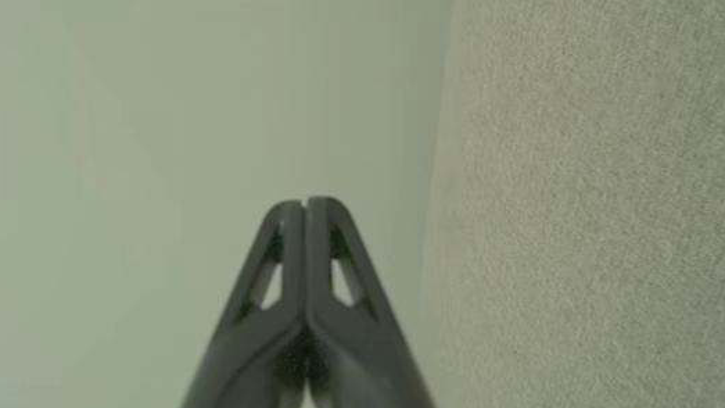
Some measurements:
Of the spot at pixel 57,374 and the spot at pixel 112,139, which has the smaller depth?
spot at pixel 112,139
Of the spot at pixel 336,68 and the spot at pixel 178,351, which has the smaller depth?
spot at pixel 336,68
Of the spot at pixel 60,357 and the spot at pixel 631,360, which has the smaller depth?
spot at pixel 631,360
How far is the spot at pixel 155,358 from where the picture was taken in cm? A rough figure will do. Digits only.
102
